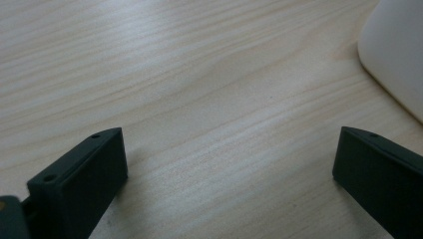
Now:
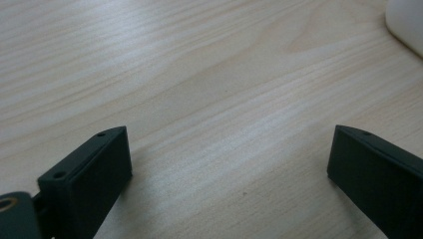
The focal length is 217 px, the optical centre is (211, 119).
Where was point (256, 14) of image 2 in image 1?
[299, 18]
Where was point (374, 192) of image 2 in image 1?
on the gripper
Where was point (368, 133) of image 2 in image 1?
on the gripper
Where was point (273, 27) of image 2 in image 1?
[317, 32]
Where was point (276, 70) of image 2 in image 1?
[322, 77]
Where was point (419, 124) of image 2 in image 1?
out of view
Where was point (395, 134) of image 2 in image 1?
out of view
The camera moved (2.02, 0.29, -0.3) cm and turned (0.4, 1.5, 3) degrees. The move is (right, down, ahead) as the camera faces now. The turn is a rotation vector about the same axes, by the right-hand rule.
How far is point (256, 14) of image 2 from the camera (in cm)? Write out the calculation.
Match in image 1: (299, 18)
Lens distortion: small
Corrected for the turn = (299, 18) rotated by (-0.4, -1.5, -3) degrees = (287, 17)
Disparity in x = 287 - 256 = 31 px
Pixels from centre = 287 - 211 = 76 px
Depth = (focal length * move right - pixels from centre * move ahead) / disparity = (217 * 2.02 - 76 * (-0.3)) / 31 = (438.34 - (-22.8)) / 31 = 461.14 / 31 = 14.9 cm
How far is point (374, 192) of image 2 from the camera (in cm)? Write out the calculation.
Match in image 1: it moves with the camera, so can't triangulate
Depth by eye: about 6.8 cm
